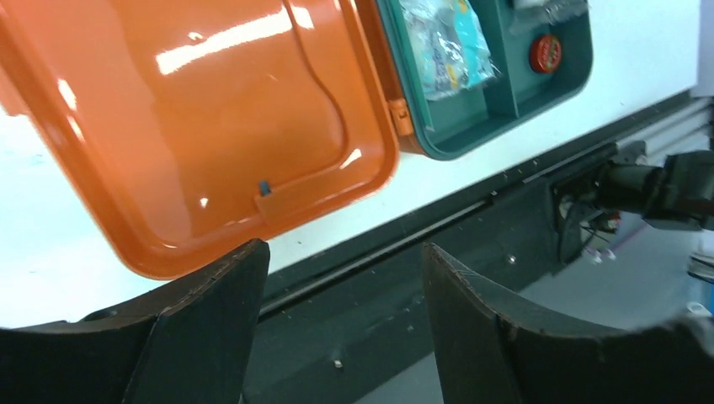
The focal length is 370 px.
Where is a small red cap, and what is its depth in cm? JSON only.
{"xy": [546, 48], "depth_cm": 25.5}
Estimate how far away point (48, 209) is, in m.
0.237
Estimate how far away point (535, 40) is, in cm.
25.4
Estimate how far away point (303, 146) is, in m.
0.209
